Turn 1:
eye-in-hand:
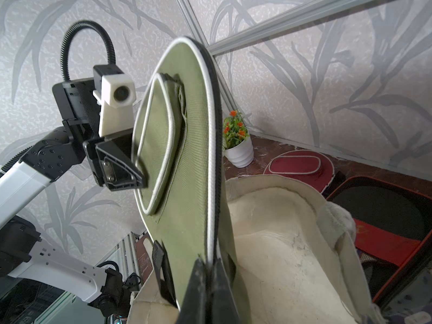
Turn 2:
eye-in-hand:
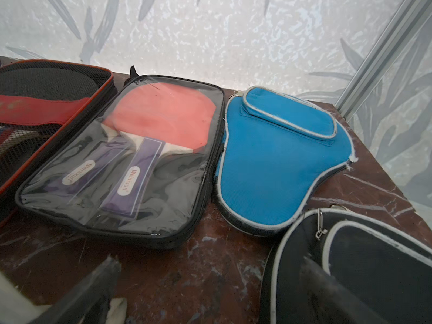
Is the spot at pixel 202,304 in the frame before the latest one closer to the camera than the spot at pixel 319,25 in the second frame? yes
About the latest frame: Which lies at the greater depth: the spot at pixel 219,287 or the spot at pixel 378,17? spot at pixel 378,17
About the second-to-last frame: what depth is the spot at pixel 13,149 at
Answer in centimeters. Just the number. 55.0
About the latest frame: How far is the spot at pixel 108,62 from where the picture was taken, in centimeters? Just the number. 39.5
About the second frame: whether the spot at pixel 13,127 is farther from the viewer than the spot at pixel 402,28 no
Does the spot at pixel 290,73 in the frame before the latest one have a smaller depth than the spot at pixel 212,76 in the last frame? no
